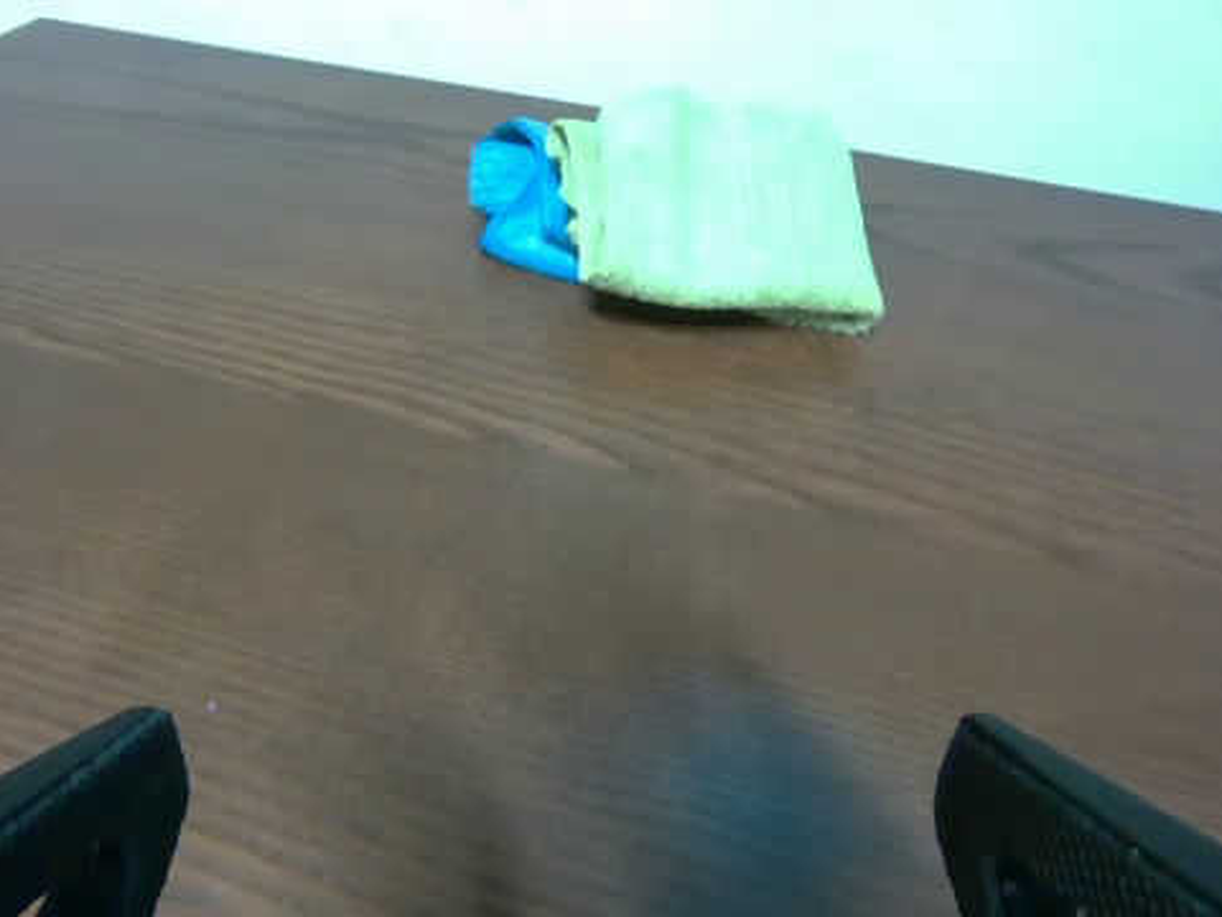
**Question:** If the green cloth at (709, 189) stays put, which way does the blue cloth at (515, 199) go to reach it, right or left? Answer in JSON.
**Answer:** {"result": "right"}

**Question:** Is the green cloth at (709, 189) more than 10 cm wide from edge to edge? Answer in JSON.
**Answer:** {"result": true}

